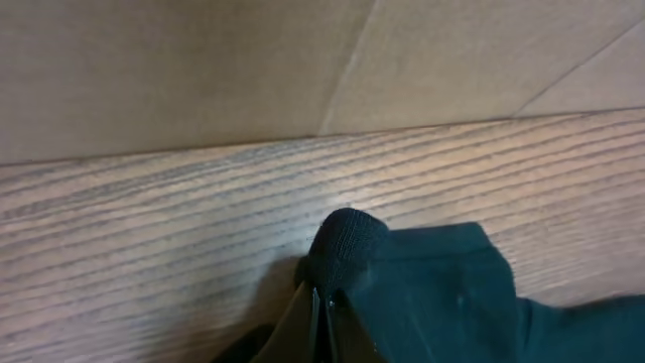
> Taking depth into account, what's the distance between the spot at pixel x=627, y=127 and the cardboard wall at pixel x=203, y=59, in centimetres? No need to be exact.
It comes to 31 centimetres.
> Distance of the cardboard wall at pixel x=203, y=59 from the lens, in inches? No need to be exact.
Close to 5 inches.
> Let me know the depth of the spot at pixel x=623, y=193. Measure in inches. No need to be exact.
I'd say 9 inches.
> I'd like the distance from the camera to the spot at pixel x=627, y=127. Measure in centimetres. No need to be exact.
The depth is 25 centimetres.
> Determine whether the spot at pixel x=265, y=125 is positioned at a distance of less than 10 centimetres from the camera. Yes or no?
no
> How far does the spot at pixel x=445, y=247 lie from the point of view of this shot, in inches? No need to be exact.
Looks like 7 inches.
